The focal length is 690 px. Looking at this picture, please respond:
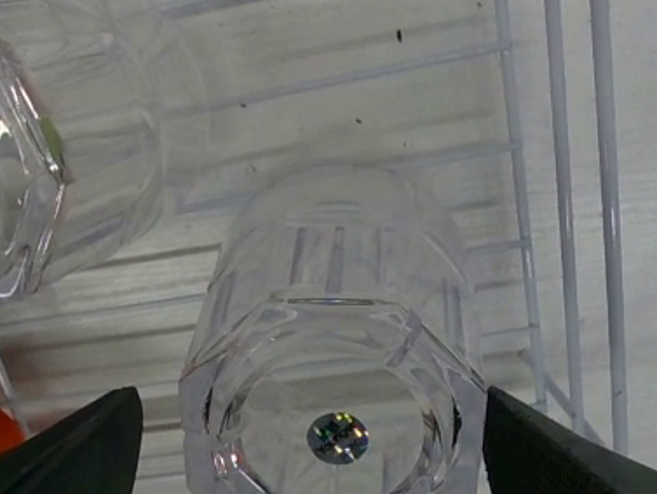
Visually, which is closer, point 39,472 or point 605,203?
point 39,472

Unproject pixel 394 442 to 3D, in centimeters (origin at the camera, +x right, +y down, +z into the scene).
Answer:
(1.4, 4.1, 14.2)

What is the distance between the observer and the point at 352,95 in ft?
0.749

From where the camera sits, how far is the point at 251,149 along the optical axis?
23.6cm

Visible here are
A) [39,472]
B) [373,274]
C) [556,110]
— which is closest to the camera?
[39,472]

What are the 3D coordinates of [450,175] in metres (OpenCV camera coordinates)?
(0.041, -0.024, 0.235)

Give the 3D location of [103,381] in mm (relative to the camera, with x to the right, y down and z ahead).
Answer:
(-91, 54, 271)

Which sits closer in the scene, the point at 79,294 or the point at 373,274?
the point at 373,274

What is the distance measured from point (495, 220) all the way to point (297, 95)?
80 millimetres

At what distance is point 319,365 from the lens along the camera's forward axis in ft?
0.447

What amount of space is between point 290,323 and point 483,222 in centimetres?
12.5

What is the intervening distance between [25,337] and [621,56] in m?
0.236

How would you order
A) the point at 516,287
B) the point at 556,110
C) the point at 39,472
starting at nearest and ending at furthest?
1. the point at 39,472
2. the point at 556,110
3. the point at 516,287

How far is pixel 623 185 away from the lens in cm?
23.2

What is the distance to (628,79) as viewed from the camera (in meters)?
0.221

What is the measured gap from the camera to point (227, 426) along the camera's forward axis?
0.141m

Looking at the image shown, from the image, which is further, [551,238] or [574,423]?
[574,423]

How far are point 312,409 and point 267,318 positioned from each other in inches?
0.89

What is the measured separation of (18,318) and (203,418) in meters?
0.156

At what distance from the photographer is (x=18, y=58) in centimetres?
12.9

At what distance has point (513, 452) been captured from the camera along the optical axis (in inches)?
4.85

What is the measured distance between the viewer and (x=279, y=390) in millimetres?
139

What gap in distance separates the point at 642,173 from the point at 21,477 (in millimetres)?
209
